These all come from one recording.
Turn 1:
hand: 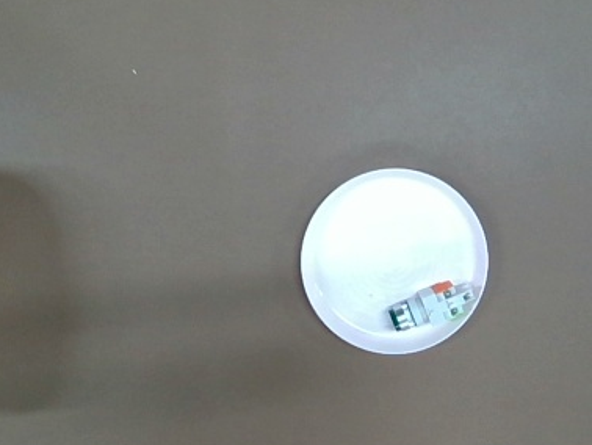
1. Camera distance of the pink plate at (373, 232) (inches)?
23.7 inches
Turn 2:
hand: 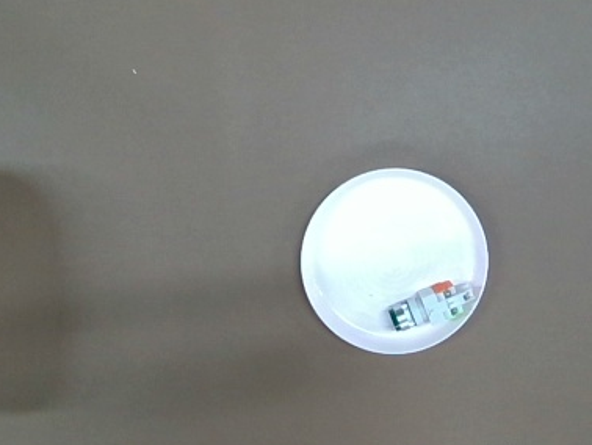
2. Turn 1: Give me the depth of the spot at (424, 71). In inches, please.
23.3 inches
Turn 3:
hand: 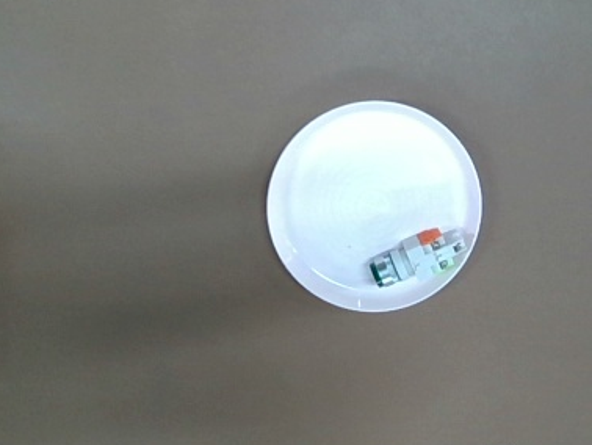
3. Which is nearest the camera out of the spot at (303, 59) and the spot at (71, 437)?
The spot at (303, 59)
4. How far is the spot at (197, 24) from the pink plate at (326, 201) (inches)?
7.1 inches
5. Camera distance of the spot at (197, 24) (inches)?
20.2 inches
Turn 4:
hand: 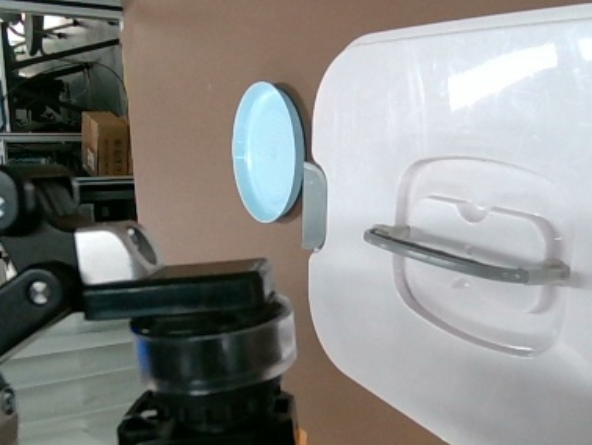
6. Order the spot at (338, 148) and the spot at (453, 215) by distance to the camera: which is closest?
The spot at (453, 215)
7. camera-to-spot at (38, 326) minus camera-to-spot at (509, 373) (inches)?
-7.3 inches
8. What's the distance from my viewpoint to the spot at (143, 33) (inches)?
50.8 inches
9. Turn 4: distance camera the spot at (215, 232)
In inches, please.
40.9 inches
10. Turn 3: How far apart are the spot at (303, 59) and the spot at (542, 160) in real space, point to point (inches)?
8.8 inches
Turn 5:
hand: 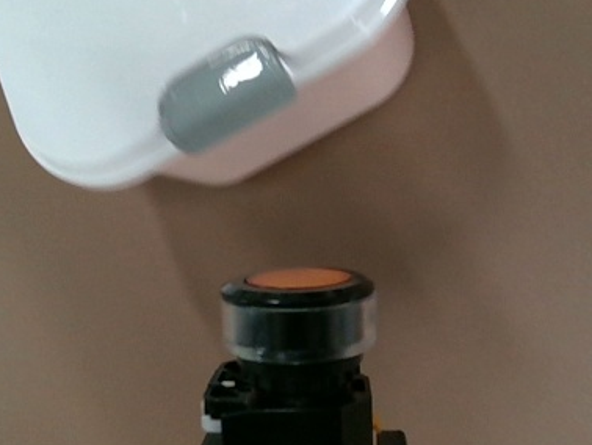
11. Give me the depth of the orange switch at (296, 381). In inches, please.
4.9 inches
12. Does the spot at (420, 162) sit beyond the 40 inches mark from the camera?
No
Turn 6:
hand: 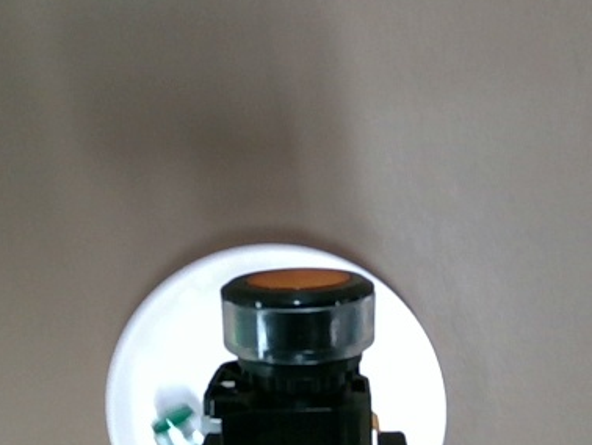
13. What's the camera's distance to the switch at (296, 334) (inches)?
5.0 inches
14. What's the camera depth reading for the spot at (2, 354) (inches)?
14.0 inches
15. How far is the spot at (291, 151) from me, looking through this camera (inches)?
13.1 inches
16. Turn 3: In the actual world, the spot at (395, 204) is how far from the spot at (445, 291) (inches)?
3.8 inches
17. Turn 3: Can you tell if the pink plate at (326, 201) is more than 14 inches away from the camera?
Yes
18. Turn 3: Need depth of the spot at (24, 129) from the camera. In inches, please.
21.5 inches
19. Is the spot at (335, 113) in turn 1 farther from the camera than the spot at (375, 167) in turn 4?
Yes
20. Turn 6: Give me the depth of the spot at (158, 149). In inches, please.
13.3 inches
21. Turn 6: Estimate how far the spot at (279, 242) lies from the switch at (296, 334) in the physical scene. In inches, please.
8.3 inches
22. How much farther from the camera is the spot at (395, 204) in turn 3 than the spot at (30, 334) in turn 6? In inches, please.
6.8 inches
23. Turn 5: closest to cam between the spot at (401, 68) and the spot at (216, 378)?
The spot at (216, 378)
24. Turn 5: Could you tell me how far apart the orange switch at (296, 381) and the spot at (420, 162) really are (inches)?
12.1 inches
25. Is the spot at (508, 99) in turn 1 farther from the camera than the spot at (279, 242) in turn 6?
Yes
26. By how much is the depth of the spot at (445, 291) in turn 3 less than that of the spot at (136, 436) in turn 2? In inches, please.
4.1 inches
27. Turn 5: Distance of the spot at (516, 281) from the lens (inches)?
14.8 inches
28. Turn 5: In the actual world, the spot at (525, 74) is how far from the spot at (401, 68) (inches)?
3.2 inches
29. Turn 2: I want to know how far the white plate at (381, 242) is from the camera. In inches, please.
23.7 inches
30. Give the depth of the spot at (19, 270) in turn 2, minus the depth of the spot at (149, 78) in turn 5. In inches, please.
13.5 inches
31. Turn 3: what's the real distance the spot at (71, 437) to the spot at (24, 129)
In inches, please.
11.9 inches
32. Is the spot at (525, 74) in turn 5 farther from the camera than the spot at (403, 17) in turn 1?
No
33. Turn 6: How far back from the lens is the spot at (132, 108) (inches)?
13.3 inches
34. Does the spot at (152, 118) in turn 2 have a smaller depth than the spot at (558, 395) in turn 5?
No
